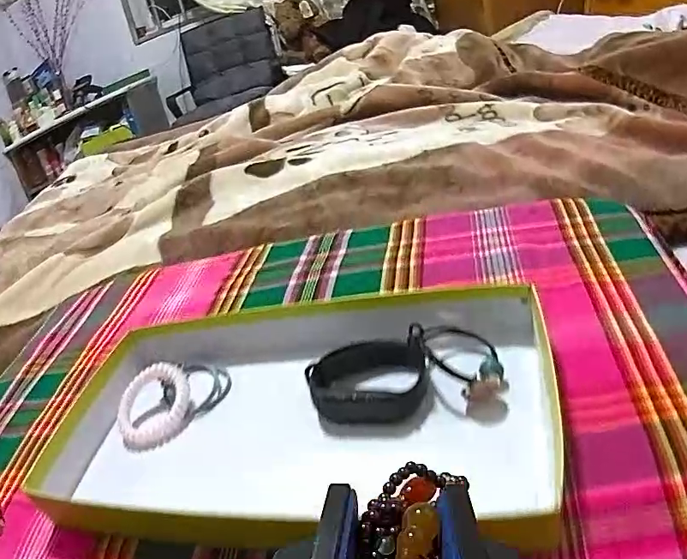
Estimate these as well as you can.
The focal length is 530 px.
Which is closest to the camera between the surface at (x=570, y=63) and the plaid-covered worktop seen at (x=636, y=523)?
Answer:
The plaid-covered worktop seen at (x=636, y=523).
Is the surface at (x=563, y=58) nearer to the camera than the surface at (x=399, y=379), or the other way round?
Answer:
The surface at (x=399, y=379).
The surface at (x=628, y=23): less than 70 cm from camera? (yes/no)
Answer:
No.
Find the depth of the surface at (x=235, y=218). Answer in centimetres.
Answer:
About 76.8 cm.
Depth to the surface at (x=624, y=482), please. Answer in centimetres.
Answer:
About 19.4 cm.
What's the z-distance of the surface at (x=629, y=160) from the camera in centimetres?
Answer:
About 62.1 cm.
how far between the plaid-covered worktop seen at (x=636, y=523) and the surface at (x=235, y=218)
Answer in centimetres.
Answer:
About 68.3 cm.
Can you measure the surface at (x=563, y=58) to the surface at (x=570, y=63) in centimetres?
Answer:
About 7.6 cm.
